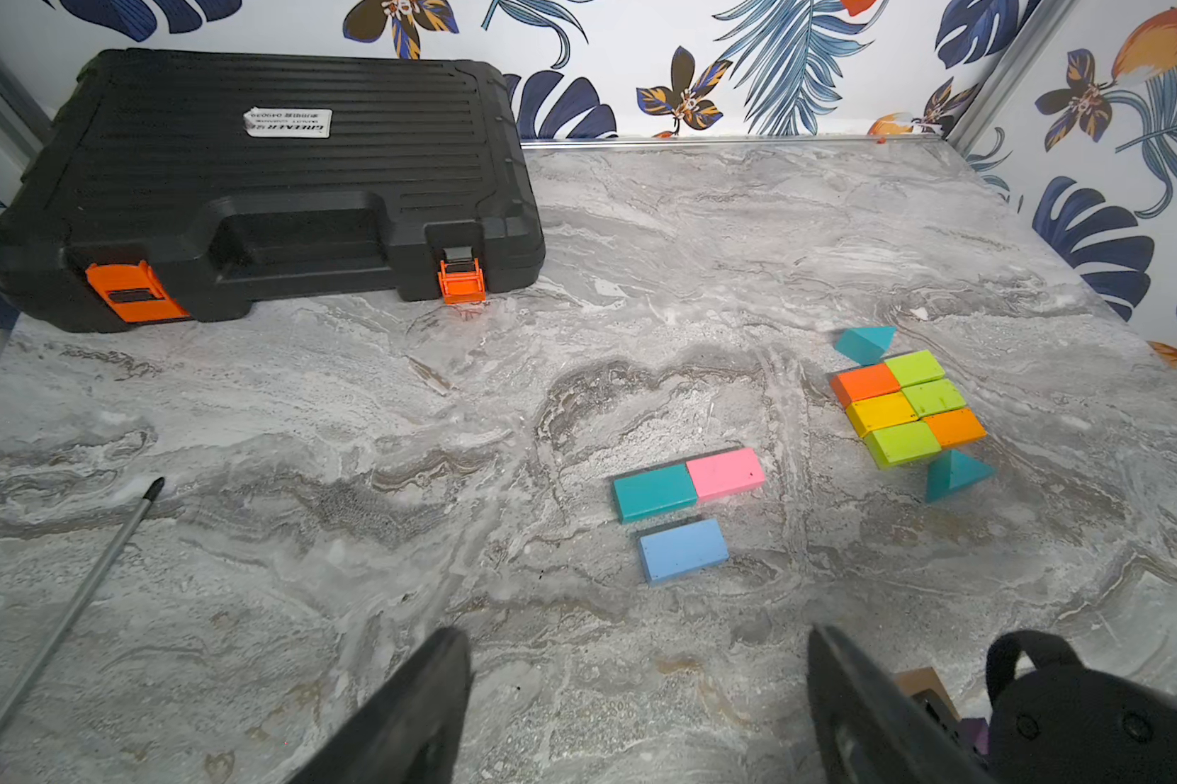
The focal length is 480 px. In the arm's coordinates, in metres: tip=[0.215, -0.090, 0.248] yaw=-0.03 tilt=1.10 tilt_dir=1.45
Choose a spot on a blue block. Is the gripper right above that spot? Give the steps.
Blue block: at (685, 548)
Spot straight below the gripper: (571, 720)
Offset right in the image: about 0.072 m
Offset up in the image: about 0.096 m
Image right, in the arm's axes = (cos(yaw), sin(yaw)) = (cos(-0.03), sin(-0.03)) = (1.000, -0.030)
Image up, in the arm's axes = (-sin(yaw), cos(yaw)) = (0.030, 1.000)
Move = offset right * image right + offset up * image up = 0.072 * (1.000, -0.030) + 0.096 * (0.030, 1.000) = (0.075, 0.094) m
Goal = tip + move = (0.215, -0.090) + (0.075, 0.094) = (0.290, 0.004) m
Distance to move = sqrt(0.075^2 + 0.094^2) = 0.120 m
Lined up (within 0.02 m)? 0.120 >= 0.02, so no
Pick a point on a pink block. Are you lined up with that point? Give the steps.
Pink block: at (723, 474)
Spot straight below the gripper: (571, 720)
Offset right in the image: about 0.106 m
Offset up in the image: about 0.152 m
Image right, in the arm's axes = (cos(yaw), sin(yaw)) = (cos(-0.03), sin(-0.03)) = (1.000, -0.030)
Image up, in the arm's axes = (-sin(yaw), cos(yaw)) = (0.030, 1.000)
Move = offset right * image right + offset up * image up = 0.106 * (1.000, -0.030) + 0.152 * (0.030, 1.000) = (0.111, 0.149) m
Goal = tip + move = (0.215, -0.090) + (0.111, 0.149) = (0.326, 0.059) m
Distance to move = sqrt(0.111^2 + 0.149^2) = 0.186 m
Lined up (within 0.02 m)? 0.186 >= 0.02, so no
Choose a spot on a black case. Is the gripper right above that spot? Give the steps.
Black case: at (251, 218)
Spot straight below the gripper: (571, 720)
Offset right in the image: about -0.276 m
Offset up in the image: about 0.299 m
Image right, in the arm's axes = (cos(yaw), sin(yaw)) = (cos(-0.03), sin(-0.03)) = (1.000, -0.030)
Image up, in the arm's axes = (-sin(yaw), cos(yaw)) = (0.030, 1.000)
Move = offset right * image right + offset up * image up = -0.276 * (1.000, -0.030) + 0.299 * (0.030, 1.000) = (-0.267, 0.307) m
Goal = tip + move = (0.215, -0.090) + (-0.267, 0.307) = (-0.052, 0.217) m
Distance to move = sqrt((-0.267)^2 + 0.307^2) = 0.407 m
Lined up (within 0.02 m)? 0.407 >= 0.02, so no
